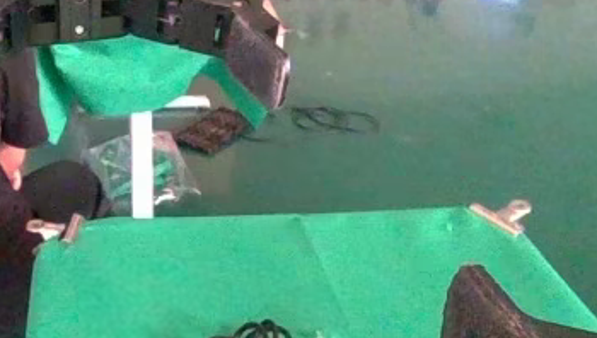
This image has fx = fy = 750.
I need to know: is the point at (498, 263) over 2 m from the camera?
no
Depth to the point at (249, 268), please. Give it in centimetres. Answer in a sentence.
Relative to the camera, the point at (249, 268) sits at a depth of 87 cm.
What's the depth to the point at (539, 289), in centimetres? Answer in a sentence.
The z-distance from the camera to the point at (539, 289) is 89 cm.
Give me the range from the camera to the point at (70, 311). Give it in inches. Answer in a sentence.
The point at (70, 311) has a depth from the camera of 30 in.
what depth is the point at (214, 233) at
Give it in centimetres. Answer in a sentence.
In this image, the depth of the point at (214, 233) is roughly 93 cm.
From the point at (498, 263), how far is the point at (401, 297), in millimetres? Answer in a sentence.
The 3D distance between the point at (498, 263) and the point at (401, 297) comes to 146 mm.
